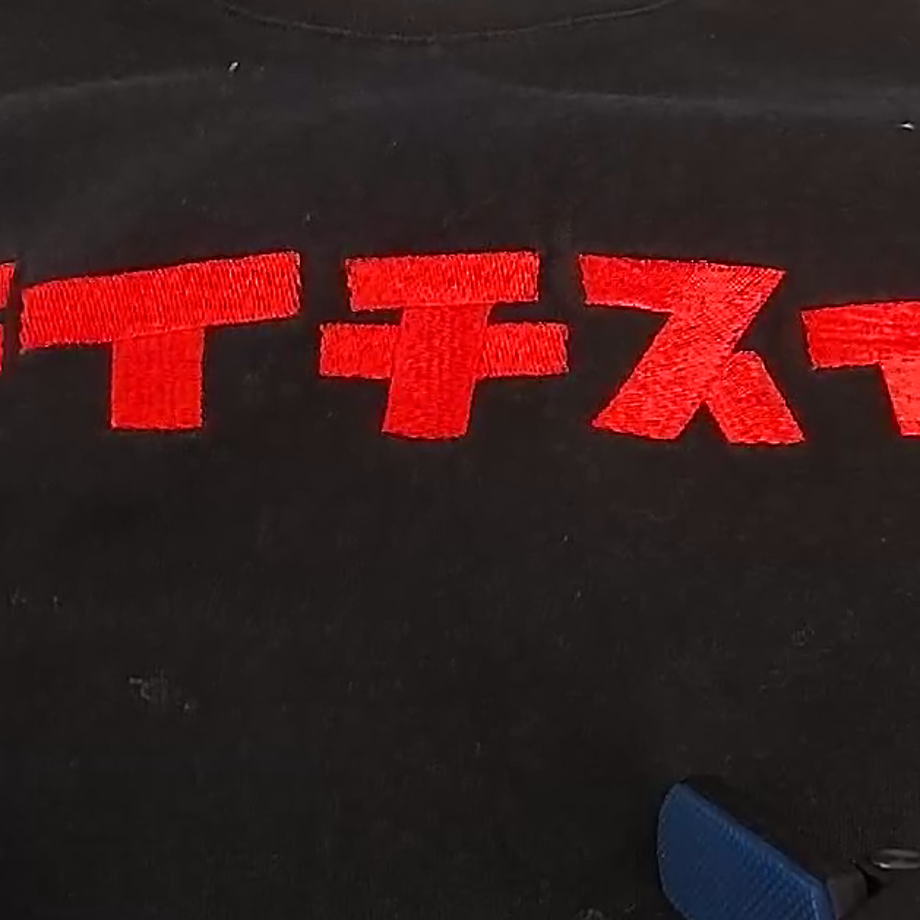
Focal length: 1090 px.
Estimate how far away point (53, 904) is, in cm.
14.1
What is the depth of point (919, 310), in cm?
17.4
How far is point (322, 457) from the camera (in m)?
0.165
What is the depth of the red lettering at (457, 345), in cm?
17.7
